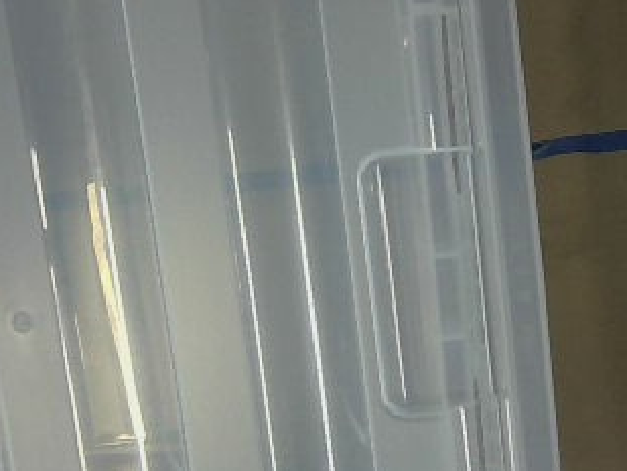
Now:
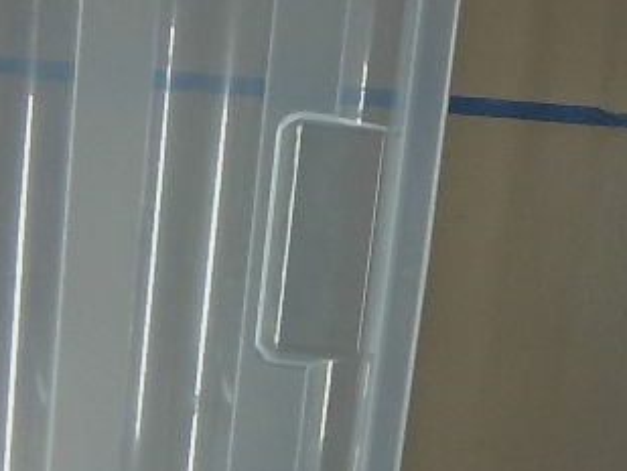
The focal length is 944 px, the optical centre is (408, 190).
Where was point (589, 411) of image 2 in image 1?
out of view
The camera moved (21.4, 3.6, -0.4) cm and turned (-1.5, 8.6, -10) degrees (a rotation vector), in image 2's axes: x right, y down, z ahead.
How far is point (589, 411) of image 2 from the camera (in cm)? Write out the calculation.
In image 1: out of view, so can't triangulate
Estimated depth ≈ 53.8 cm
